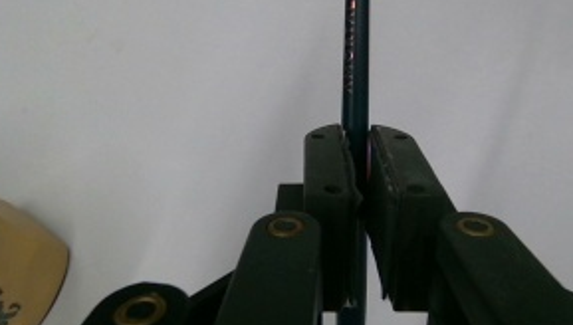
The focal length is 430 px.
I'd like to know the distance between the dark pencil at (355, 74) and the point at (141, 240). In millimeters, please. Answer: 155 mm.
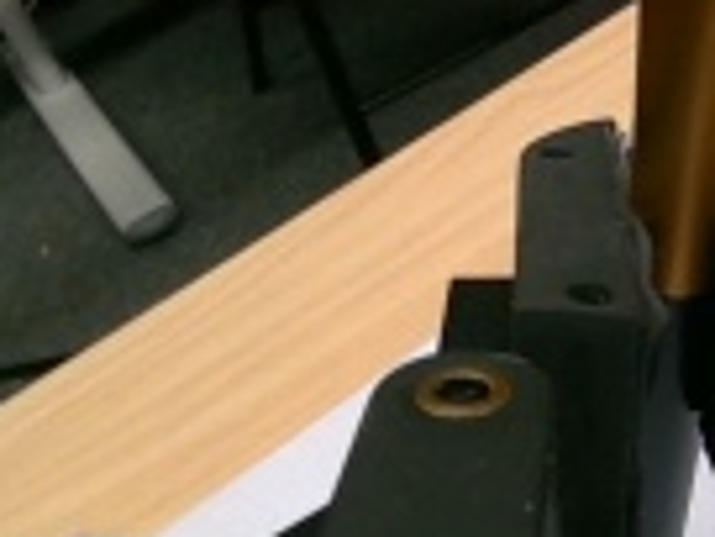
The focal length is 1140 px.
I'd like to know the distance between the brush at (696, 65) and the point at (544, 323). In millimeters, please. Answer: 24 mm.
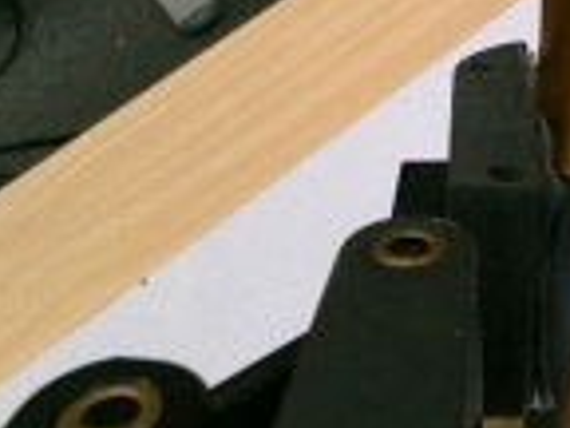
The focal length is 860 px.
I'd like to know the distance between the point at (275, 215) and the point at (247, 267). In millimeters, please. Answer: 19 mm.
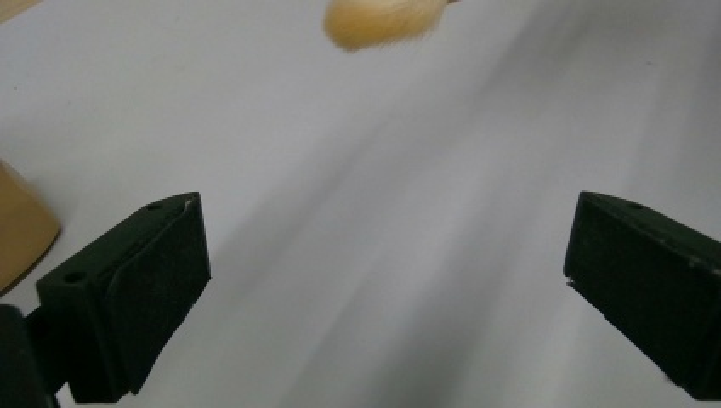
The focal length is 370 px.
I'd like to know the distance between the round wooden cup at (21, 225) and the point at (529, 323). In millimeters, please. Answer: 199 mm.
